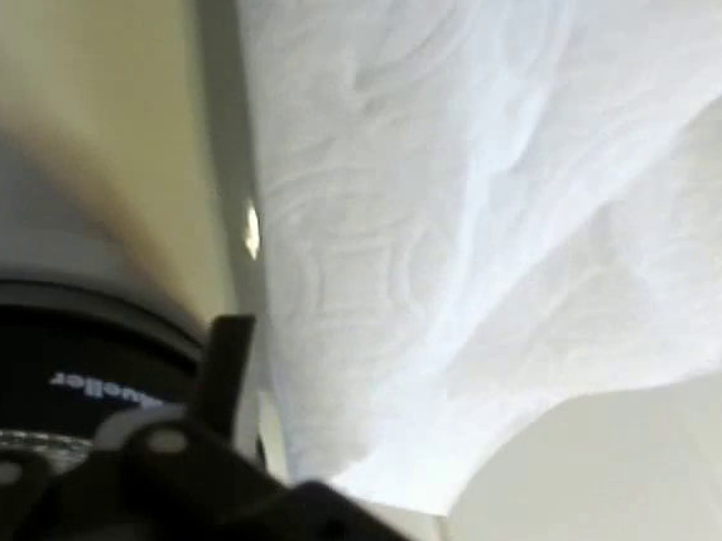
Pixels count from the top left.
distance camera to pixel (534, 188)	24.8cm
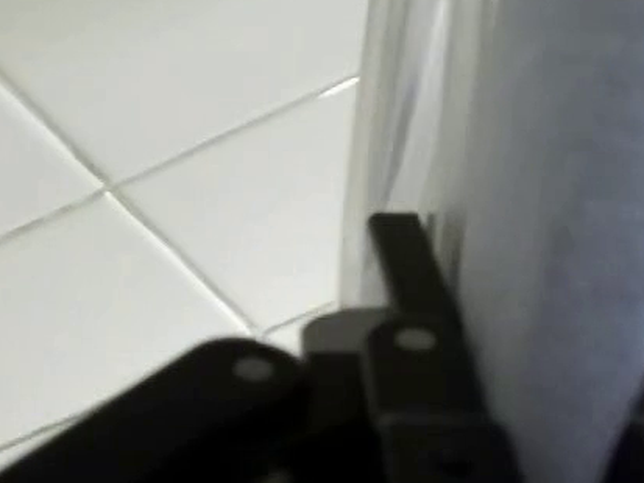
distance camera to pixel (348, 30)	34.9cm
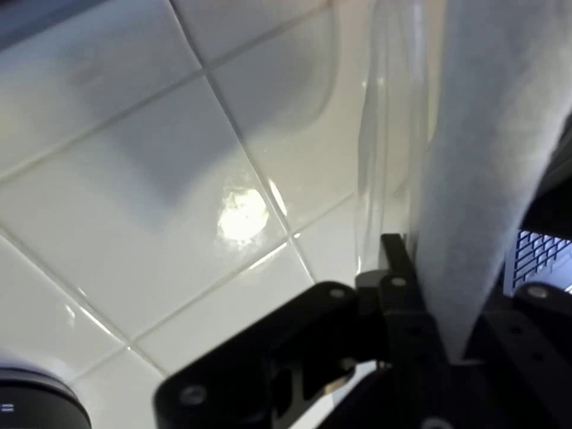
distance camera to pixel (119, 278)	32.5cm
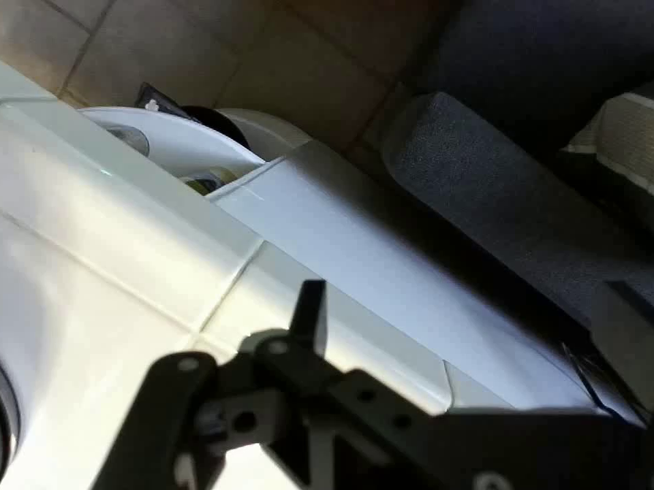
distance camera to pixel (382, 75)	94.3cm
